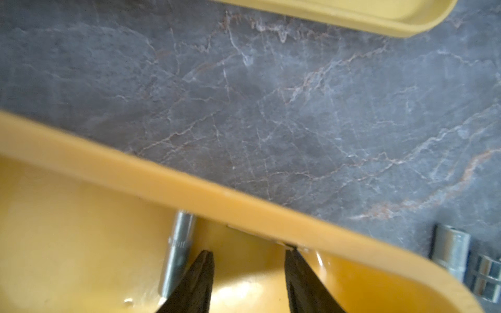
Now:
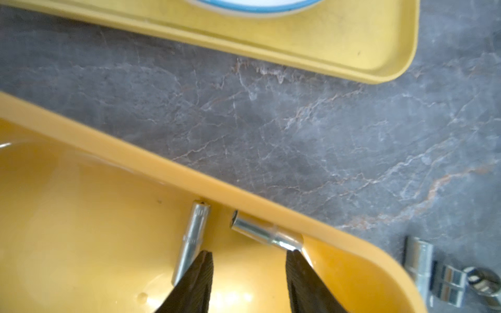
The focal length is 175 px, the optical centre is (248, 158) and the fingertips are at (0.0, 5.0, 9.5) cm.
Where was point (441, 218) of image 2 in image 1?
[477, 202]
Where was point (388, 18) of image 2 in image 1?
out of view
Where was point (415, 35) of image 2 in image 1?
out of view
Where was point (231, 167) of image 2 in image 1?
[225, 151]
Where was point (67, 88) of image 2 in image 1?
[8, 58]
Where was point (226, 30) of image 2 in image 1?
out of view
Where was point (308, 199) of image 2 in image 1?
[320, 186]
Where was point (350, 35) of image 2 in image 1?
out of view
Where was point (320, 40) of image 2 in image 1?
out of view
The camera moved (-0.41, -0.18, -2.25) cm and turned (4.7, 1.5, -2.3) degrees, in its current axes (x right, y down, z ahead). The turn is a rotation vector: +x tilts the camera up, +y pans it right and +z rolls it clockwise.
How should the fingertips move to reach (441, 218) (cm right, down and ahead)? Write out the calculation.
Same point in image 1: (477, 202)
Lens distortion: small
With the camera's turn undone = (477, 202) rotated by (-4.7, -1.5, 2.3) degrees = (468, 225)
Parallax in x = 468 - 441 = 27 px
Pixels from centre = 468 - 248 = 220 px
Depth = (focal length * move right - pixels from centre * move ahead) / parallax = (175 * (-0.41) - 220 * (-2.25)) / 27 = (-71.75 - (-495)) / 27 = 423.25 / 27 = 15.7 cm
Right of the camera: about 17.3 cm
Down from the camera: about 5.0 cm
From the fingertips = (right, down, depth) - fingertips = (17.3, 5.0, 15.7) - (0.0, 5.0, 9.5) = (17.3, 0.0, 6.2) cm
Between the fingers? no
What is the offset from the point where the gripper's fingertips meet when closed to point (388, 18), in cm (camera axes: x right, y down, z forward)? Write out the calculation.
Same point in image 1: out of view, so can't triangulate
Estimated depth: about 14.2 cm
Right of the camera: about 11.4 cm
Down from the camera: about -10.7 cm
From the fingertips = (right, down, depth) - fingertips = (11.4, -10.7, 14.2) - (0.0, 5.0, 9.5) = (11.4, -15.7, 4.7) cm
Between the fingers? no
